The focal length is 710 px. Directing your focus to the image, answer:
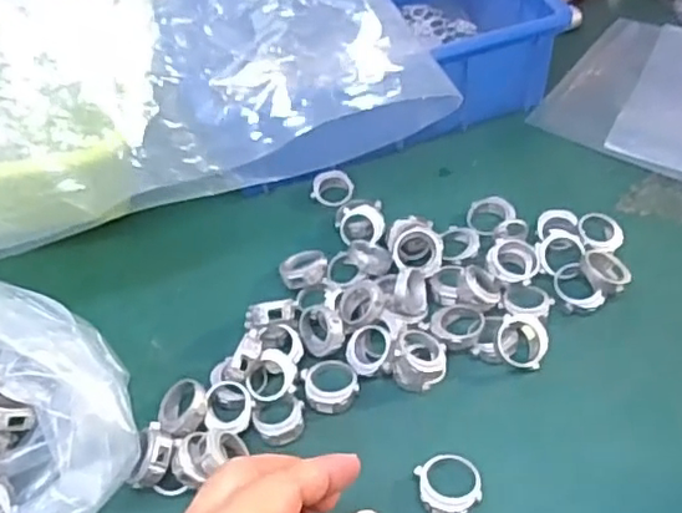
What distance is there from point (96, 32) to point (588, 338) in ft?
1.175

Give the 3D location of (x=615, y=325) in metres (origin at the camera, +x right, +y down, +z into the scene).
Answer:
(0.145, 0.037, 0.376)

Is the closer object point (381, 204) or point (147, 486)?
point (147, 486)

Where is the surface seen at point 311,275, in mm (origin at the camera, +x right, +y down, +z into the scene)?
(-16, 11, 399)

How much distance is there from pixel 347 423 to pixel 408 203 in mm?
154

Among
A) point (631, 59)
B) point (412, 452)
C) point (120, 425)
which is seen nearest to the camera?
point (120, 425)

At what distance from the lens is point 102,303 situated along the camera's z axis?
16.34 inches

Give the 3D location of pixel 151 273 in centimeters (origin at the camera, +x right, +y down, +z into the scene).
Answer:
(-11.6, 1.0, 43.4)

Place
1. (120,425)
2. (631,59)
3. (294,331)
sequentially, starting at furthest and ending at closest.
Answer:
(631,59)
(294,331)
(120,425)

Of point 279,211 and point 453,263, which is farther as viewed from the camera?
point 279,211

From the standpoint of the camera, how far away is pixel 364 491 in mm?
326

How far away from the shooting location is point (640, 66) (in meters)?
0.499

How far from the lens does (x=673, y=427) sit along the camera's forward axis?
0.338 meters

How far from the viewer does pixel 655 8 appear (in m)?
0.557

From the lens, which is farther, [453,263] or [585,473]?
[453,263]

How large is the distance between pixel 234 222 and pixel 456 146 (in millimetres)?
155

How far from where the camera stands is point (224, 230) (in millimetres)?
450

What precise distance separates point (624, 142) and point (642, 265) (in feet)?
0.318

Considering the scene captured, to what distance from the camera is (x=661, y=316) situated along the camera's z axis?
37.6 cm

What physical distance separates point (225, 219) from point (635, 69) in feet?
0.993

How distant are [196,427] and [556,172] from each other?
269 mm

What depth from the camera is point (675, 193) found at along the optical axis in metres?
0.428

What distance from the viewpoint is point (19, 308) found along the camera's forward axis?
312 mm
